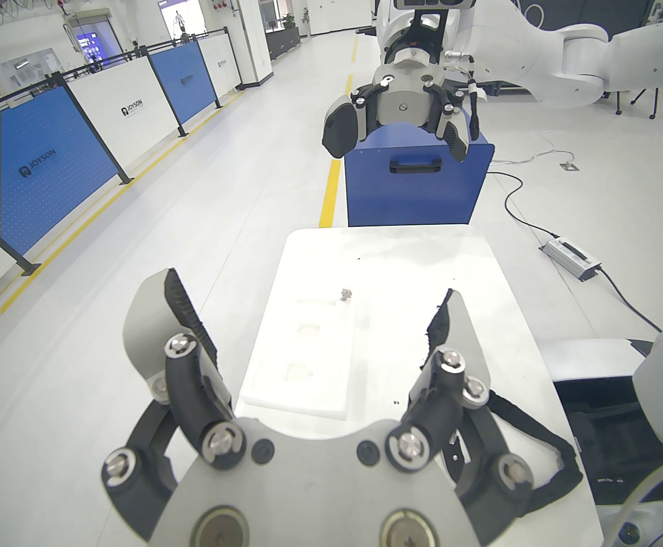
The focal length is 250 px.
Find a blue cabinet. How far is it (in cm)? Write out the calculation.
Location: (415, 182)
Opposite edges: (345, 175), (486, 172)
Apparent span = √((486 - 345)² + (175 - 172)²) = 141 px
Actual span ≈ 40.4 cm
Depth = focal length · actual span / apparent span = 250 · 40.4 / 141 = 71.6 cm
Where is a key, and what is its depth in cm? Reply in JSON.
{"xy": [346, 294], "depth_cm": 59.0}
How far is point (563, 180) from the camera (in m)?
1.844
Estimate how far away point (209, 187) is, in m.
2.495
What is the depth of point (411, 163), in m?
0.701
